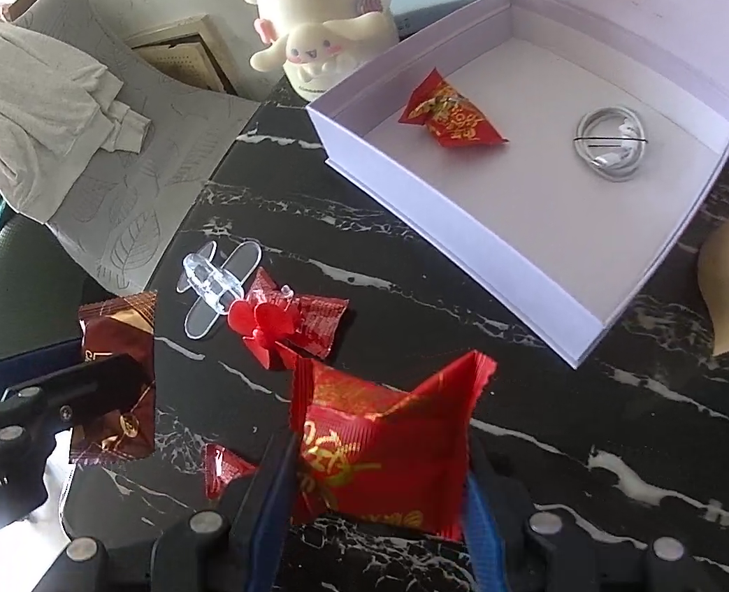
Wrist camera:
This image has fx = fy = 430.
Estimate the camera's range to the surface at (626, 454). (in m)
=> 0.181m.
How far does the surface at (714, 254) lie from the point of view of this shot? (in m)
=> 0.189m.
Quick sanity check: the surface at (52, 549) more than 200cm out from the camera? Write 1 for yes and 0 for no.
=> 0
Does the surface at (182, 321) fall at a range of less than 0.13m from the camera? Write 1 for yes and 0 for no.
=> 0
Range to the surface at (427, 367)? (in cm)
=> 22.7cm.
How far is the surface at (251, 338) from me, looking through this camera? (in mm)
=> 240mm.
